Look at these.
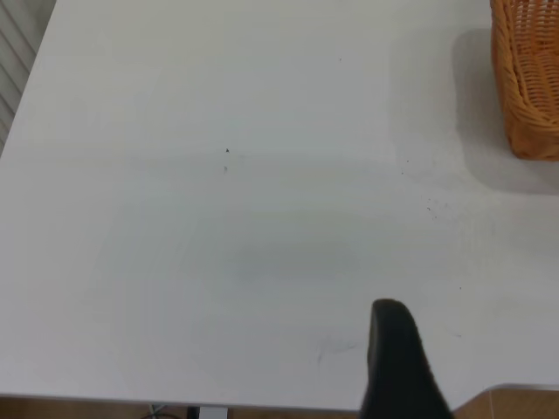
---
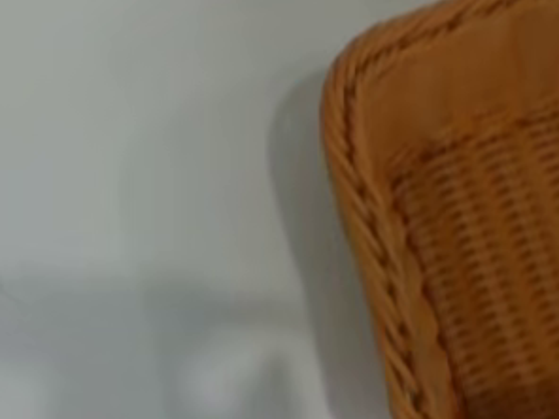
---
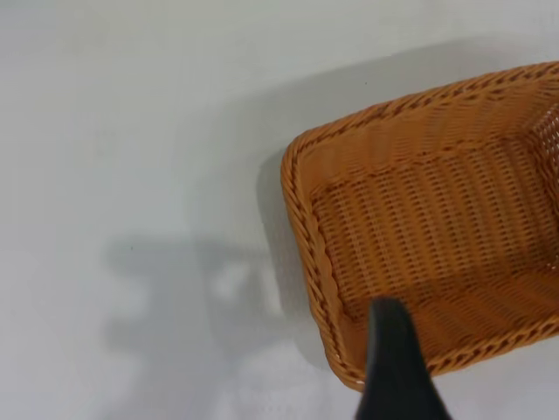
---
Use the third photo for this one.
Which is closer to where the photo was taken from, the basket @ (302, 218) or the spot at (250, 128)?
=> basket @ (302, 218)
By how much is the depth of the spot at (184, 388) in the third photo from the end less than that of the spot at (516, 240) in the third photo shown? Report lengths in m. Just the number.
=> 0.085
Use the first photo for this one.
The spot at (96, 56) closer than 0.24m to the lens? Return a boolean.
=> False
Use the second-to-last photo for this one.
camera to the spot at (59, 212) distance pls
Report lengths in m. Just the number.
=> 0.475
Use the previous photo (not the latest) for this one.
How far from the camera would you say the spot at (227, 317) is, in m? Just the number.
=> 0.475
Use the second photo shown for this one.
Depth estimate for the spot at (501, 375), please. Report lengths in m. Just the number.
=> 0.464
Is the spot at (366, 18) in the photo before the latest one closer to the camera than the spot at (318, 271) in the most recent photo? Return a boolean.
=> False
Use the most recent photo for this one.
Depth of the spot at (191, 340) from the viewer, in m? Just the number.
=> 0.462
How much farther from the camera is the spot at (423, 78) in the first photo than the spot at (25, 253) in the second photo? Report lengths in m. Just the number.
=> 0.082
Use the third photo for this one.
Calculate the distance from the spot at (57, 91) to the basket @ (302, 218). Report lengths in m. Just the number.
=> 0.250
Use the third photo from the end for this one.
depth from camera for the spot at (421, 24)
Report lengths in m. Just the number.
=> 0.588
